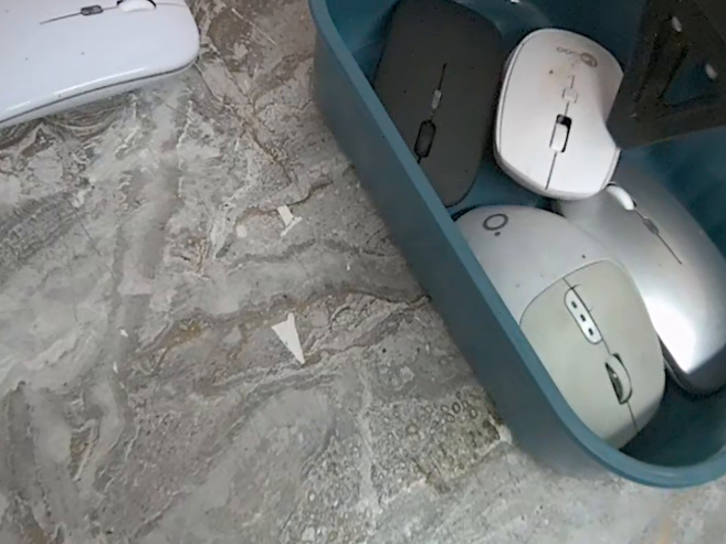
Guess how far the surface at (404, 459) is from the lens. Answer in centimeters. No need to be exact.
Maybe 29cm.
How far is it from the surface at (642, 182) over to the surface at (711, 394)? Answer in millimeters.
It comes to 93mm.
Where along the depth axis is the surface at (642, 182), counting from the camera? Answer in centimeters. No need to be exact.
34cm from the camera.
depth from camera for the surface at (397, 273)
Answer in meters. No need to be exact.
Approximately 0.31m.
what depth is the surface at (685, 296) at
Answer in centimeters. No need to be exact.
31cm from the camera.
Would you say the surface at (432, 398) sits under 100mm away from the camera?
No
